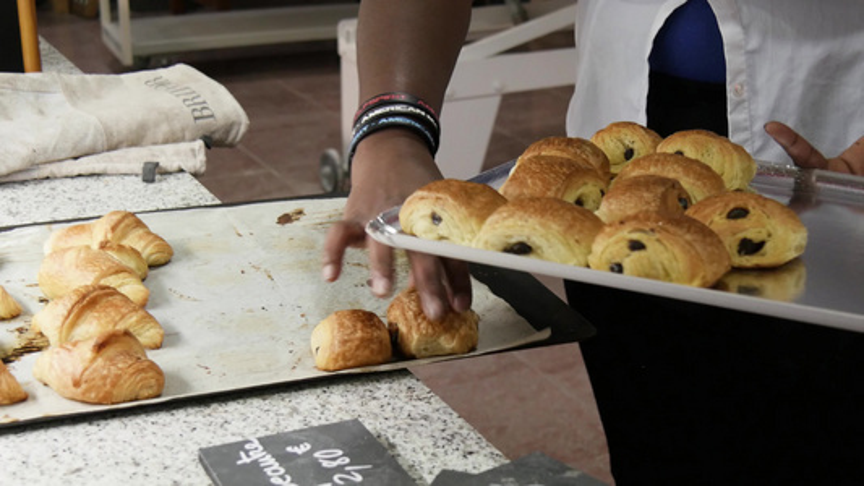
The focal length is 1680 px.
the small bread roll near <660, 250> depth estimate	1.21 m
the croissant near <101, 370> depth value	1.32 m
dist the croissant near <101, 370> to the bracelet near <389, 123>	0.33 m
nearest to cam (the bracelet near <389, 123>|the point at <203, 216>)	the bracelet near <389, 123>
